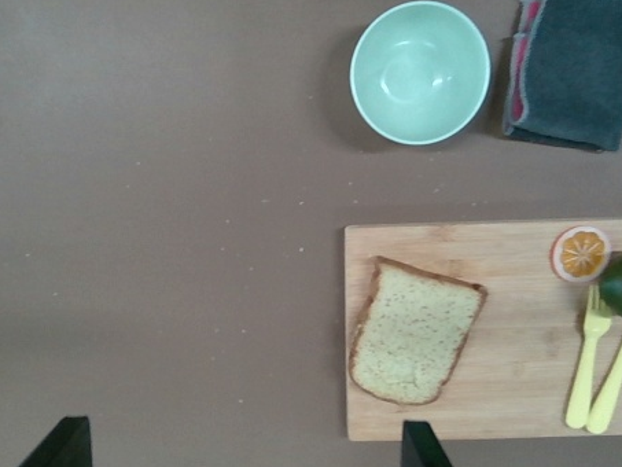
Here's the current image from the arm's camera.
Suppose the cutting board near [507, 389] gets bumped rightward in the photo. Does that move it toward the centre?
[a] yes [b] no
-> [b]
To set a sponge in the same half of the image as the slice near [418, 313], should the robot put it in the left or right half?
[a] left [b] right
-> [b]
If the image were flipped top to bottom before planning, on which side, right or left, would the slice near [418, 313] appear?
[a] left [b] right
-> [b]
